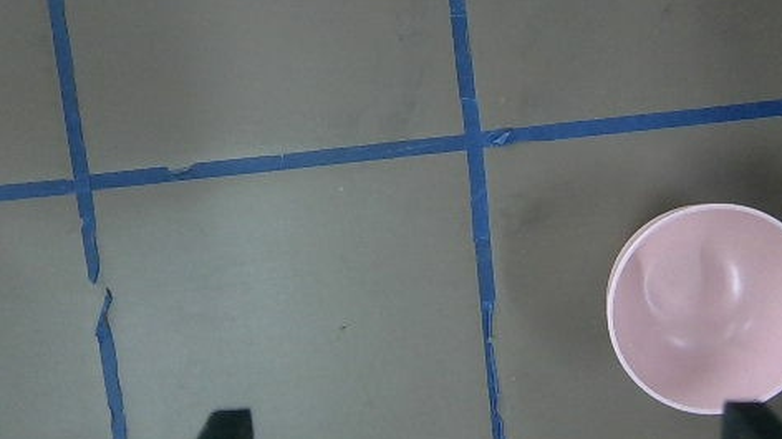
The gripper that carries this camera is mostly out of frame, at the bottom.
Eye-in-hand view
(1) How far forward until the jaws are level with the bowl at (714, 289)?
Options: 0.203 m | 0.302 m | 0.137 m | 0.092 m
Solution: 0.302 m
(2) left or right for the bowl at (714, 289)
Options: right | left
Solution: right
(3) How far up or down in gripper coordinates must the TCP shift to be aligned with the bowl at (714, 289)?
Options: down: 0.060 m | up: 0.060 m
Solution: down: 0.060 m
